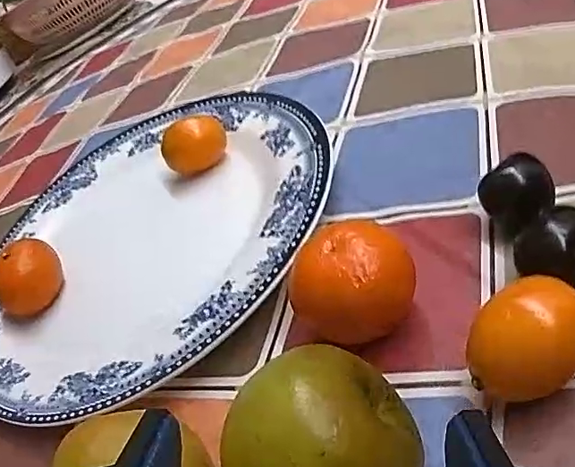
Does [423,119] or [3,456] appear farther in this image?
[423,119]

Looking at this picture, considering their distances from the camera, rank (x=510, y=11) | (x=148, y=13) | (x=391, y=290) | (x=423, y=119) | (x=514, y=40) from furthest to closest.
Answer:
(x=148, y=13)
(x=510, y=11)
(x=514, y=40)
(x=423, y=119)
(x=391, y=290)

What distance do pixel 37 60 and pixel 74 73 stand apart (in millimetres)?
260

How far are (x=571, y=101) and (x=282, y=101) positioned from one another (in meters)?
0.148

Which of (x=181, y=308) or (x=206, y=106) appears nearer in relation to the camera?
(x=181, y=308)

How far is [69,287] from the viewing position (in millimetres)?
263

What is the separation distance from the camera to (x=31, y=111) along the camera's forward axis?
0.578 m

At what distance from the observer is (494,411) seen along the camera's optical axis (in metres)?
0.140

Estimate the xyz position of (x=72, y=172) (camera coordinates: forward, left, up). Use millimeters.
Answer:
(345, 142, 42)

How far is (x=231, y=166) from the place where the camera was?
282 millimetres

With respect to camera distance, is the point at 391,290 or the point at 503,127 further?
the point at 503,127

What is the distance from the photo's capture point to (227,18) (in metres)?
0.510

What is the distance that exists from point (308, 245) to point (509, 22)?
229mm

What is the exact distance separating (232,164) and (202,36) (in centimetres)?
26.6

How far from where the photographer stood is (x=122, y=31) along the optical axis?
0.674 m

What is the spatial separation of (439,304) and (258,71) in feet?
0.828

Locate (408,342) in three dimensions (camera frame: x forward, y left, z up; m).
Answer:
(0.169, -0.038, -0.034)

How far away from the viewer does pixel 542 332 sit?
12.5 centimetres

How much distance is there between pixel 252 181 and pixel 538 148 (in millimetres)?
132

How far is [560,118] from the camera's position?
0.219 meters

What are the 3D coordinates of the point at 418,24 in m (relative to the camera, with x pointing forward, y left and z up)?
(0.340, -0.085, 0.140)

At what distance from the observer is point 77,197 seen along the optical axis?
32.7cm

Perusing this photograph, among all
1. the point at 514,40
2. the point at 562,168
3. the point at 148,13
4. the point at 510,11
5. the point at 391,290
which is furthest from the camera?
the point at 148,13
